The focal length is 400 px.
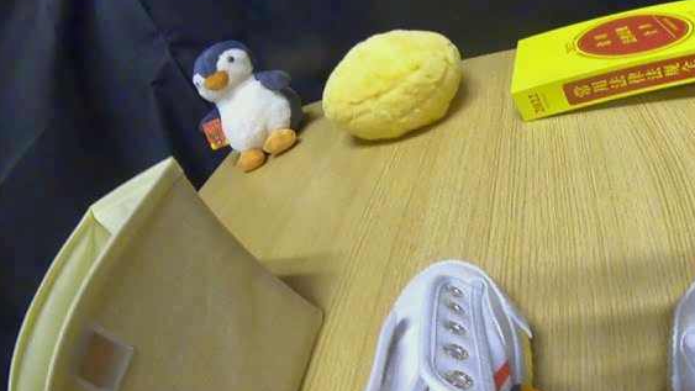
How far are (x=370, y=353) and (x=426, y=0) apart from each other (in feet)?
2.03

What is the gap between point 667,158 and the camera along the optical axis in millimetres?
232

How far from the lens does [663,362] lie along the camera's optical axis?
0.14 meters

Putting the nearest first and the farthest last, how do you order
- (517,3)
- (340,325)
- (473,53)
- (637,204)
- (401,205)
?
1. (637,204)
2. (340,325)
3. (401,205)
4. (517,3)
5. (473,53)

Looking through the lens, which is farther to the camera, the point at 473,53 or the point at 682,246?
the point at 473,53

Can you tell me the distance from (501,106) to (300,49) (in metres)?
0.55

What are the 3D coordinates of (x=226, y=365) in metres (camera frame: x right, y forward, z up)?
(-0.081, 0.215, -0.108)

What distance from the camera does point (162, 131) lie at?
972mm

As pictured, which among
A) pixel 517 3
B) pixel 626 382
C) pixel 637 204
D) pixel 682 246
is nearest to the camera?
pixel 626 382

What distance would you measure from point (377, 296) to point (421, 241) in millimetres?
61

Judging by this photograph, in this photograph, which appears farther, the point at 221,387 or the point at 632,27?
the point at 632,27

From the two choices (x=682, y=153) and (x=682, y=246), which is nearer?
(x=682, y=246)

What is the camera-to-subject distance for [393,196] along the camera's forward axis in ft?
1.24

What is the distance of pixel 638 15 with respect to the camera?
0.34m

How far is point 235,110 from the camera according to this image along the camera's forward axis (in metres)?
0.59

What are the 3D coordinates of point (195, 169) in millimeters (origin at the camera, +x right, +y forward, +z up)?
(-420, 1045, 83)

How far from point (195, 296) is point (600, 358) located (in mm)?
225

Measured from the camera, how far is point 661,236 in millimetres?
192

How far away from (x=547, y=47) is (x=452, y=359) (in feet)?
1.35

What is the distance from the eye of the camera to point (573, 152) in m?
0.29

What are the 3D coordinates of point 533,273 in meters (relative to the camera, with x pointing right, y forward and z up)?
(0.116, 0.231, -0.057)

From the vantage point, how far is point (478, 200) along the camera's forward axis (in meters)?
0.31

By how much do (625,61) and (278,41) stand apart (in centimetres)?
71.2
